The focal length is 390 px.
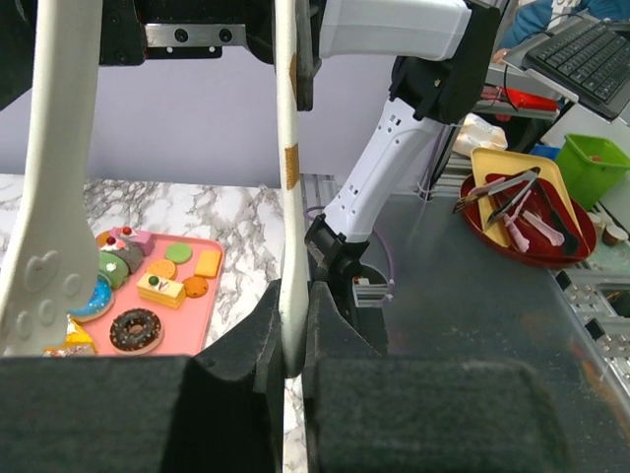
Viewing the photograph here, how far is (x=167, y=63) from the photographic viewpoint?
2.170 feet

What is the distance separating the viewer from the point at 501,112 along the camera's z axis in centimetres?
124.7

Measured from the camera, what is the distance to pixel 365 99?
0.751 m

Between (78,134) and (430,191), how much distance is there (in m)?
0.831

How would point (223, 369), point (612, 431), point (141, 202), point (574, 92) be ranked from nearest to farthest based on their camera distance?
point (223, 369), point (574, 92), point (612, 431), point (141, 202)

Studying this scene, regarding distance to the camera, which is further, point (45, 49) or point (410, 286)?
point (410, 286)

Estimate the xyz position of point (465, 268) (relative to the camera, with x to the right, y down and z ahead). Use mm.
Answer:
(286, 53, 750)

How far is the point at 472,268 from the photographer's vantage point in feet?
2.470

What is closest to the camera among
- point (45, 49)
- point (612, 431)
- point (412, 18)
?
point (45, 49)

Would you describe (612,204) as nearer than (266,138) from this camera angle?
No

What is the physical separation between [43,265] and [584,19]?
91.2cm

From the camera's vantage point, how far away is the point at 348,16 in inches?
11.88

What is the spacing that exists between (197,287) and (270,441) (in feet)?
1.911

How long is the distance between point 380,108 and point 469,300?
40.5 centimetres

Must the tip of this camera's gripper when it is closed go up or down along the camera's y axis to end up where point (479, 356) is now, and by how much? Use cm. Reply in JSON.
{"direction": "down", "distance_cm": 16.6}

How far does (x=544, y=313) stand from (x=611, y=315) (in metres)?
0.127

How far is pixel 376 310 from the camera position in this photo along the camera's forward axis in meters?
0.647

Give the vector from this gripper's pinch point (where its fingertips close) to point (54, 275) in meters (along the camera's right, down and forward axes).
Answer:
(-0.078, -0.008, -0.026)

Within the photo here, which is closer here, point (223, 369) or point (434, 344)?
point (223, 369)

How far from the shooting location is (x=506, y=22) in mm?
629

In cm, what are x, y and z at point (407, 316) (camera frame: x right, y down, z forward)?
(15.0, 12.7, 65.1)

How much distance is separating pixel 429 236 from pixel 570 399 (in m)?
0.364

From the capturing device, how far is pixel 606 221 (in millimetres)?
2195

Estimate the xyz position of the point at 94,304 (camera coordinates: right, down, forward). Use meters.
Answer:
(-0.322, 0.091, 0.549)

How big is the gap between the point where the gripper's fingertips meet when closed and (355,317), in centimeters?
49.3

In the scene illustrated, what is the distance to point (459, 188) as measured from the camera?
3.007 ft

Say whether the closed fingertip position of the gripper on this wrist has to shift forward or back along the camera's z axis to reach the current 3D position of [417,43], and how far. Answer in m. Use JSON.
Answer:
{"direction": "forward", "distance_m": 0.214}
